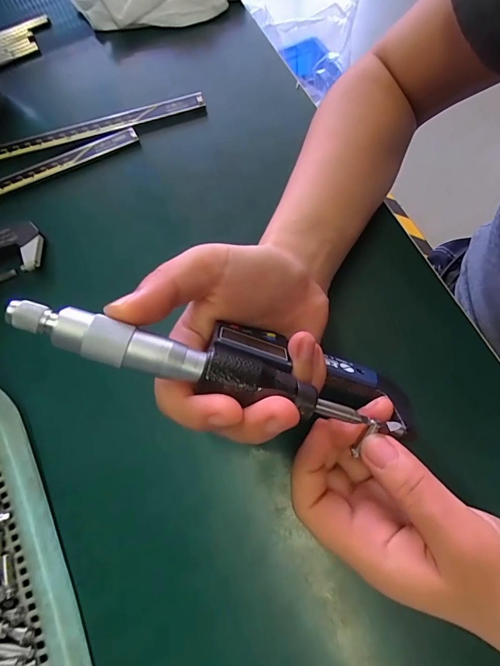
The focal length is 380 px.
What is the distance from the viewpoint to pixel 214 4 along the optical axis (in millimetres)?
362

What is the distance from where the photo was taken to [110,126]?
327 mm

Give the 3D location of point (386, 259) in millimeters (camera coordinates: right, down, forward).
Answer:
(100, -54, 267)

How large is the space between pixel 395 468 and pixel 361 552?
0.04 metres

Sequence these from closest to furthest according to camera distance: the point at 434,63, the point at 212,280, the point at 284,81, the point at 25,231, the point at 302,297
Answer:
the point at 212,280, the point at 302,297, the point at 434,63, the point at 25,231, the point at 284,81

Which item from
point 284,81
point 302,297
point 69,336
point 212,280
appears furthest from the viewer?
point 284,81

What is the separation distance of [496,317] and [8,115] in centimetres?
48.8

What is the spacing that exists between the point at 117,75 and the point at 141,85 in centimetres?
2.8

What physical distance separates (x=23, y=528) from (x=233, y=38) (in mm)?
436

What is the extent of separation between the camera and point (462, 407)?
23.5 cm

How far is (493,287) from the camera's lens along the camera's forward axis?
0.31 meters

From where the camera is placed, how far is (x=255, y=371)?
6.27 inches

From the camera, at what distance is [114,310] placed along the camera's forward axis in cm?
15.5

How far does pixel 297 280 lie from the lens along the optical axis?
0.20 metres

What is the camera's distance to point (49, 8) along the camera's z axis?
1.343 ft

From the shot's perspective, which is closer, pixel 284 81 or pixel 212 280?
pixel 212 280

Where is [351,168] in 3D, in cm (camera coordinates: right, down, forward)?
(6.6, -10.7, 23.5)

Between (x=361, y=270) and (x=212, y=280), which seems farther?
(x=361, y=270)

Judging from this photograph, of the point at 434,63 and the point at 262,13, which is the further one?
the point at 262,13

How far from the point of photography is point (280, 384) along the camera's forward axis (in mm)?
161

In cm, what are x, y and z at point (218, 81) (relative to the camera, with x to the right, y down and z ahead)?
(-2.8, -23.3, 33.9)

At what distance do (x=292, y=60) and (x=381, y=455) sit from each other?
1.13 meters

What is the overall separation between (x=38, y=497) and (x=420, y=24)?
0.39 meters
